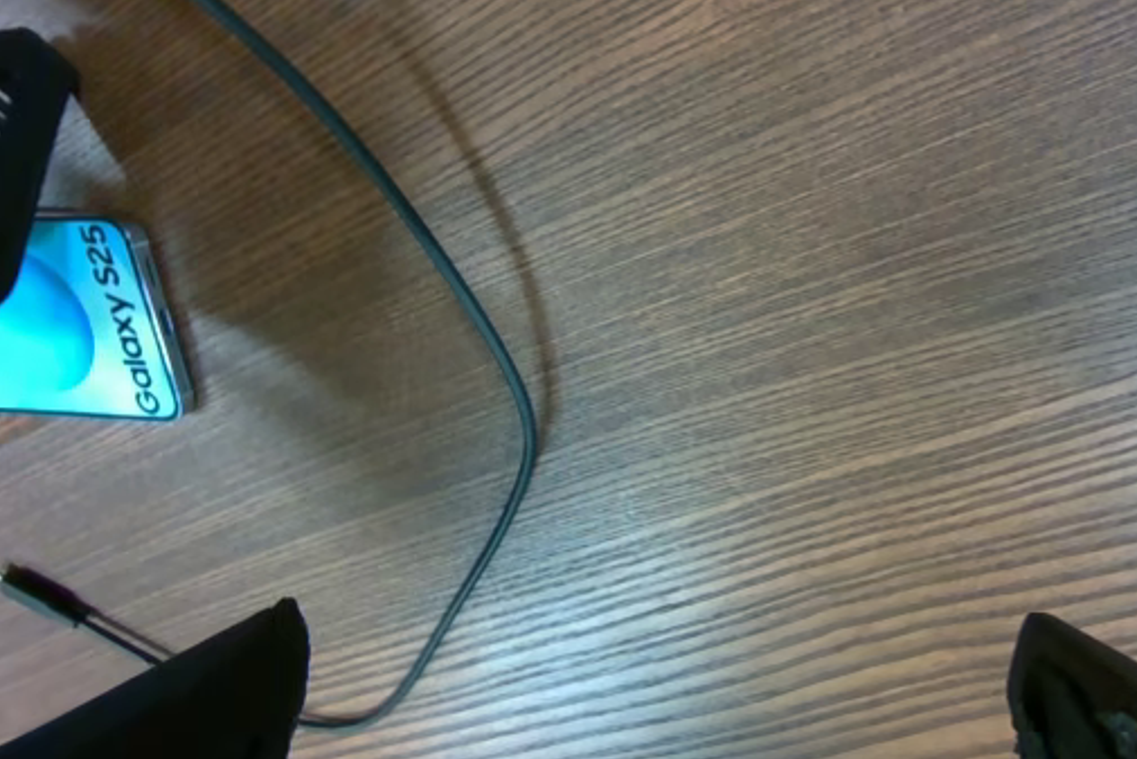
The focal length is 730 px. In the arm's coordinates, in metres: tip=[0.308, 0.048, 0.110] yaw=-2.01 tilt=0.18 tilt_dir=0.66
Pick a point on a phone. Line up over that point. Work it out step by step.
Phone: pixel (70, 314)
Going straight down, the gripper lands at: (729, 358)
Gap right in the picture ~ -0.212 m
Gap up in the picture ~ 0.004 m
Picture right, in the arm's axes = (cos(yaw), sin(yaw)) = (cos(-2.01), sin(-2.01)) = (-0.425, -0.905)
Picture up, in the arm's axes = (-sin(yaw), cos(yaw)) = (0.905, -0.425)
Move = gap right * picture right + gap up * picture up = -0.212 * (-0.425, -0.905) + 0.004 * (0.905, -0.425) = (0.094, 0.190) m
New position = tip + move = (0.308, 0.048) + (0.094, 0.190) = (0.402, 0.238) m
Length of the move = sqrt(0.094**2 + 0.190**2) = 0.212 m
Lined up before the move (within 0.02 m)? 0.212 >= 0.02, so no
